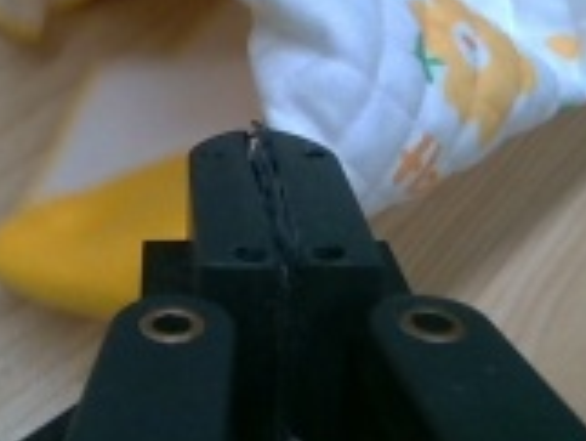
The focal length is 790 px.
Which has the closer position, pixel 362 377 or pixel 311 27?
pixel 362 377

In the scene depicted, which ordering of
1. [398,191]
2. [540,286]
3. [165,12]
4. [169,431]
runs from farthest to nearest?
[165,12] > [540,286] > [398,191] > [169,431]

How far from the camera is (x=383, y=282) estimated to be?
0.08m

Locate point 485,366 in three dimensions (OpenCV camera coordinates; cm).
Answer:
(1.6, 1.2, 6.9)

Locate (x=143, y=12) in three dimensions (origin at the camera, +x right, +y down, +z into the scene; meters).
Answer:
(-0.041, -0.056, 0.208)

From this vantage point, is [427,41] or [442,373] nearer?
[442,373]

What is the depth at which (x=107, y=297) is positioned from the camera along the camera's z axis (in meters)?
0.14

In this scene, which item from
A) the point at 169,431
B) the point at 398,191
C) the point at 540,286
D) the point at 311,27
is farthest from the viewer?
the point at 540,286

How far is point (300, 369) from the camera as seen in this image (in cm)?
8.1

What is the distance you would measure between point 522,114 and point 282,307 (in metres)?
0.08

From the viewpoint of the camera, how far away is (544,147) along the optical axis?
0.21 meters

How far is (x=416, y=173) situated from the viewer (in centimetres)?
13.4

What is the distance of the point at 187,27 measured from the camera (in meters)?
0.21

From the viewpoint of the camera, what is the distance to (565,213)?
0.20 m

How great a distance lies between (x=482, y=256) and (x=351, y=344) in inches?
4.54

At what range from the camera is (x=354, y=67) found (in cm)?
11.7

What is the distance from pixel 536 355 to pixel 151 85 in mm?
108

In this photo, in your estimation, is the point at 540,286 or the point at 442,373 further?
the point at 540,286

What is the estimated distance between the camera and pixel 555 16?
0.513 ft

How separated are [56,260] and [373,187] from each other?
0.199ft

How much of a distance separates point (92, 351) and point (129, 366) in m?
0.10

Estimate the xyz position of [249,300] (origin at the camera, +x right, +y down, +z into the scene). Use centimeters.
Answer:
(-0.5, 0.8, 7.9)
